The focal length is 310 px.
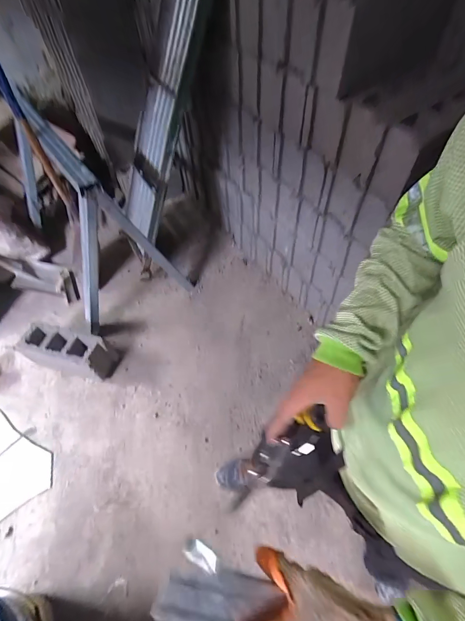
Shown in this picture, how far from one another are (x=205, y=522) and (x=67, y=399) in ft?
2.617

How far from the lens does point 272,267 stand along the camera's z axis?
5.588 ft

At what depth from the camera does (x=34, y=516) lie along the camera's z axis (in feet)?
3.728

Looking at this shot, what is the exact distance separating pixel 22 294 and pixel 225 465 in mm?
1366

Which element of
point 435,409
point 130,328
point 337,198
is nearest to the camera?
point 435,409

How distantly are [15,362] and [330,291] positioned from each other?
5.116 feet

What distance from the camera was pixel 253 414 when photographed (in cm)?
133.4

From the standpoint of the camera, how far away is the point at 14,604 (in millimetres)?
844

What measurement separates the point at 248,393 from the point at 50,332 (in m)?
0.936

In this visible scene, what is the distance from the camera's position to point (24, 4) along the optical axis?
172.7 centimetres

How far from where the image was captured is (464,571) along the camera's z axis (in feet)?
0.915

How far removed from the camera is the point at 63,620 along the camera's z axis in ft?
3.155

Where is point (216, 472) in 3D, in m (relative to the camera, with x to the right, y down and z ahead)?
(-0.058, 0.609, 1.163)

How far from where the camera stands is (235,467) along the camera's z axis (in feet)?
3.832

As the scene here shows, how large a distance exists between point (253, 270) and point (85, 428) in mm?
1146

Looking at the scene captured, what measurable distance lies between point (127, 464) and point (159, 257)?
0.929 m

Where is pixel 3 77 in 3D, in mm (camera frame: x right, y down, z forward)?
(-774, -785, 1079)

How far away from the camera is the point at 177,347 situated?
1.551 metres

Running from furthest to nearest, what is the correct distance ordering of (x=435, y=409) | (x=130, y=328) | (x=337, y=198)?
(x=130, y=328) > (x=337, y=198) > (x=435, y=409)

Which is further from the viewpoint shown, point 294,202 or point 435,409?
point 294,202

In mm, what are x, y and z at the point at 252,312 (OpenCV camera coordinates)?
(105, 11, 1649)

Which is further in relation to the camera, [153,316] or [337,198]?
[153,316]
